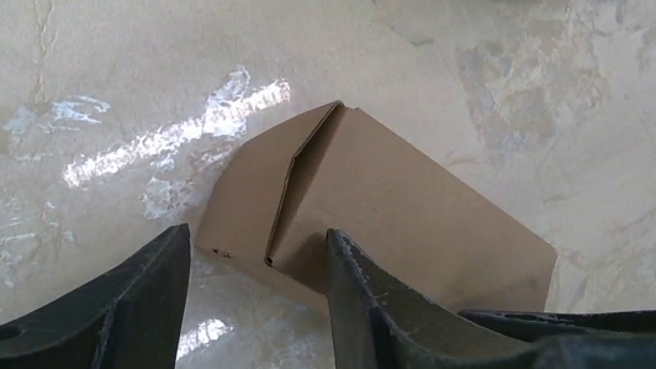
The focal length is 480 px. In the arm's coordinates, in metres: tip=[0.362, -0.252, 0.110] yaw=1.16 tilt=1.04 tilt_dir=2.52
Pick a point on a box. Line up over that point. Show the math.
Box: at (328, 169)
Spot straight below the gripper: (248, 240)
Offset right in the picture: about 0.023 m
Offset up in the picture: about 0.022 m
Picture right, in the arm's axes = (cos(yaw), sin(yaw)) = (cos(1.16), sin(1.16)) = (0.399, 0.917)
Picture up, in the arm's axes = (-sin(yaw), cos(yaw)) = (-0.917, 0.399)
Move = offset right * picture right + offset up * picture up = 0.023 * (0.399, 0.917) + 0.022 * (-0.917, 0.399) = (-0.011, 0.030) m
New position = tip + move = (0.362, -0.252) + (-0.011, 0.030) = (0.351, -0.222) m
Length of the move = sqrt((-0.011)^2 + 0.030^2) = 0.032 m
Lined up to begin with (within 0.02 m)? 0.032 >= 0.02, so no
